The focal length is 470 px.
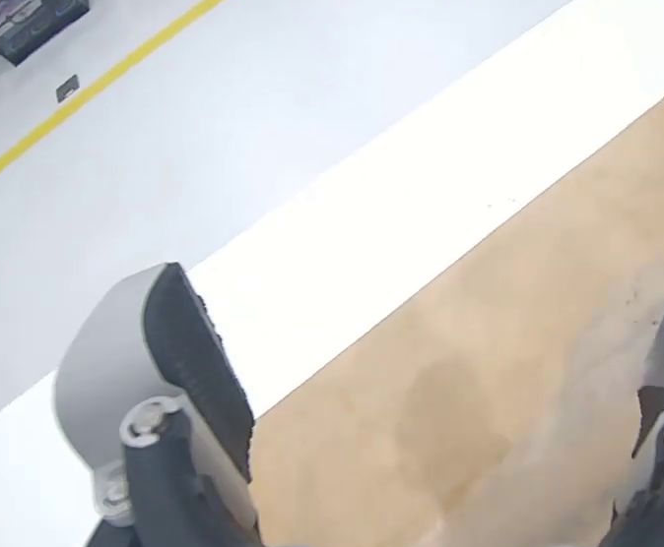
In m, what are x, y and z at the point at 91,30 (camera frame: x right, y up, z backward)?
(-1.047, 1.062, -2.250)

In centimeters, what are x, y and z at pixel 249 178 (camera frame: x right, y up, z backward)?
(-23.9, 28.2, -147.6)

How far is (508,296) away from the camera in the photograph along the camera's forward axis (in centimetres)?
21.0

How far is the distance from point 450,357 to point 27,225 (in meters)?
1.996

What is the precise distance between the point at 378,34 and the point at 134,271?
104.8 cm

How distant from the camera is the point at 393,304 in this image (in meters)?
0.416

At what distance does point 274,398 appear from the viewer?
1.434 feet

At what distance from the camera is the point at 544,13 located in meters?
1.252

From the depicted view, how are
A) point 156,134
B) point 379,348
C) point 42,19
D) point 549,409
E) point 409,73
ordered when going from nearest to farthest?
1. point 549,409
2. point 379,348
3. point 409,73
4. point 156,134
5. point 42,19

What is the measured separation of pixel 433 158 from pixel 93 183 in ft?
5.349

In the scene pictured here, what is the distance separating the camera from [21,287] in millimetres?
1726

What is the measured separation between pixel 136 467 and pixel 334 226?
1.330 ft

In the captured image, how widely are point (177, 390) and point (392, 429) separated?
14.0 centimetres

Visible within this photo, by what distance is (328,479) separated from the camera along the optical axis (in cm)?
21.8

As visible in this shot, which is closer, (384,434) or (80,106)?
(384,434)

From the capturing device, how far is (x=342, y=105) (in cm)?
144.1

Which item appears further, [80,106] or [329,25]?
[80,106]

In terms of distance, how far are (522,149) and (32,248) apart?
1811mm

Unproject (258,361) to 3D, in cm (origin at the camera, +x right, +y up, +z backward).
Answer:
(-6.7, -8.3, -46.1)

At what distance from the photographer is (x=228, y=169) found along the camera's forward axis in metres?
1.534

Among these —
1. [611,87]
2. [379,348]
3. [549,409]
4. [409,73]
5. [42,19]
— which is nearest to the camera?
[549,409]

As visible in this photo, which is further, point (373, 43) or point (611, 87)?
point (373, 43)

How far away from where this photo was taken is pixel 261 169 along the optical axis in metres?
1.469
